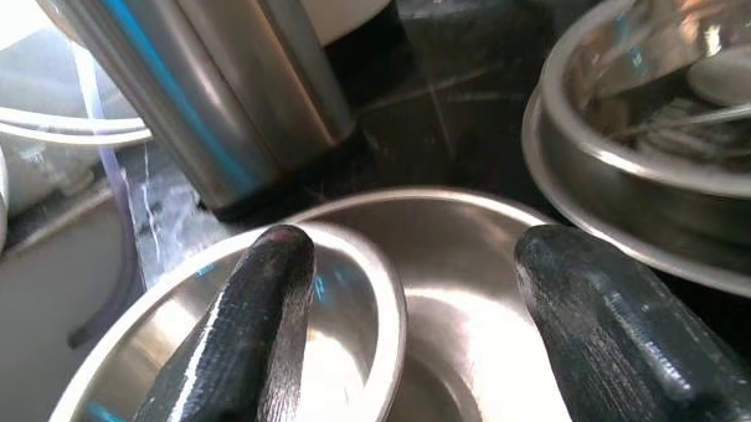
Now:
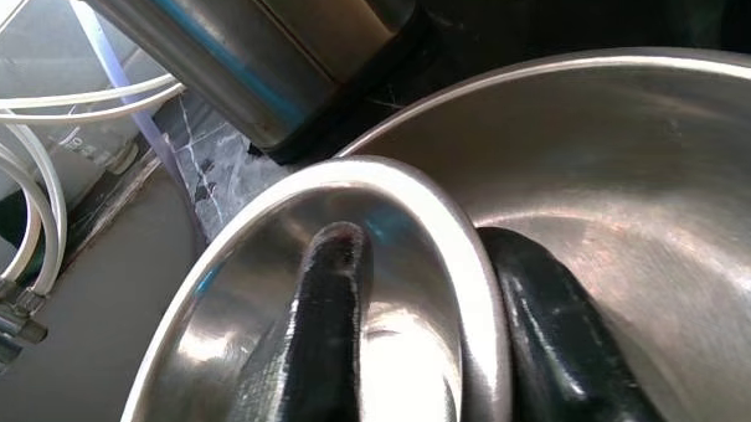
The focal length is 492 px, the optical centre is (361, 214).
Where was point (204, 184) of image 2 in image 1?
[150, 223]
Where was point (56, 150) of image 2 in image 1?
[14, 161]
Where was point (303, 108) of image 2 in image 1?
[250, 182]
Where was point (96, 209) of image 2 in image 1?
[35, 221]
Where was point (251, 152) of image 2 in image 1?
[199, 206]
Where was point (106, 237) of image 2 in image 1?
[38, 250]
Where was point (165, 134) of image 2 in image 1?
[124, 170]
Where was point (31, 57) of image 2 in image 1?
[19, 75]
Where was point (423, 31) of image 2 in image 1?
[357, 147]
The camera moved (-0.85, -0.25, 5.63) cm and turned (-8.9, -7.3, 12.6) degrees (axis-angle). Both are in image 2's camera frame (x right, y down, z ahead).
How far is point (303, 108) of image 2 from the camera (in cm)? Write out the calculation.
In image 1: (250, 182)
Lens distortion: small
Without the rotation = (250, 182) rotated by (8.9, 7.3, -12.6) degrees = (300, 124)
Shift in y = 124 - 108 = 16 px
Pixels from centre = 124 - 214 = -90 px
Depth = (focal length · move down - pixels from centre · move ahead) / shift = (492 · (-0.25) - (-90) · 5.63) / 16 = (-123 - (-506.7)) / 16 = 383.7 / 16 = 24.0 cm
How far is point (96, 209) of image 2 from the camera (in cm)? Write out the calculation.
In image 1: (35, 221)
Lens distortion: small
Without the rotation = (35, 221) rotated by (8.9, 7.3, -12.6) degrees = (119, 207)
Shift in x = 119 - 96 = 23 px
Pixels from centre = 119 - 361 = -242 px
Depth = (focal length · move right - pixels from centre · move ahead) / shift = (492 · (-0.85) - (-242) · 5.63) / 23 = (-418.2 - (-1362.46)) / 23 = 944.26 / 23 = 41.1 cm
